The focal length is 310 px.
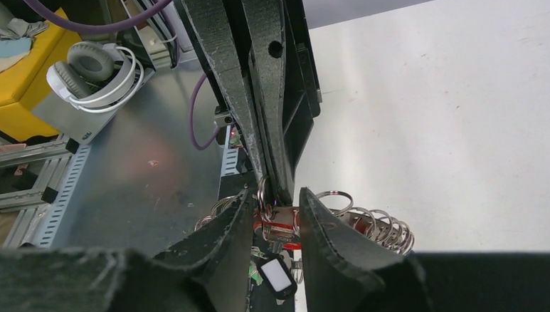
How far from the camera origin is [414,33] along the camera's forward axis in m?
0.594

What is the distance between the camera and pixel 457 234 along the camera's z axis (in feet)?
1.244

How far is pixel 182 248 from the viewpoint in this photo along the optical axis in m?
0.078

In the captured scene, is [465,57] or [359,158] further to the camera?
[465,57]

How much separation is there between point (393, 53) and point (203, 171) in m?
0.418

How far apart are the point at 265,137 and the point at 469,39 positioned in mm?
559

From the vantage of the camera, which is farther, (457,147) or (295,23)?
(457,147)

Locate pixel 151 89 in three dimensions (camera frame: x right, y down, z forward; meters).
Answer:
(-0.297, -0.159, 0.738)

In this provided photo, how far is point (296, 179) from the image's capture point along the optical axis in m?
0.490

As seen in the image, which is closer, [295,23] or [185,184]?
[295,23]

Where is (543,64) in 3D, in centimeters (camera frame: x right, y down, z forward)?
(42.3, -14.4, 47.4)

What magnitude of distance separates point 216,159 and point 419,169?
339mm

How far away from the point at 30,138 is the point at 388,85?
2.512m

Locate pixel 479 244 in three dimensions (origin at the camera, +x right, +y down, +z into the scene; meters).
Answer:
(0.249, 0.108, 0.366)

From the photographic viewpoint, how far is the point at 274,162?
159 mm

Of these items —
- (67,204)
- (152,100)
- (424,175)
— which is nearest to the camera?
(424,175)

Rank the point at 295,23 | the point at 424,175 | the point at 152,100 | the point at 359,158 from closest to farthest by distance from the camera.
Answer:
the point at 295,23 → the point at 424,175 → the point at 359,158 → the point at 152,100

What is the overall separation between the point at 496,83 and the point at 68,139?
847 mm

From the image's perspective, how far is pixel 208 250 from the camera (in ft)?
0.253

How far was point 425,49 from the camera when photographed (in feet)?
1.841

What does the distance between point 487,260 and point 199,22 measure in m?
0.167

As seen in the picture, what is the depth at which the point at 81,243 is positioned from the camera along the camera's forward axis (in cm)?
54.5

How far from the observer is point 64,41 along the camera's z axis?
7.322ft
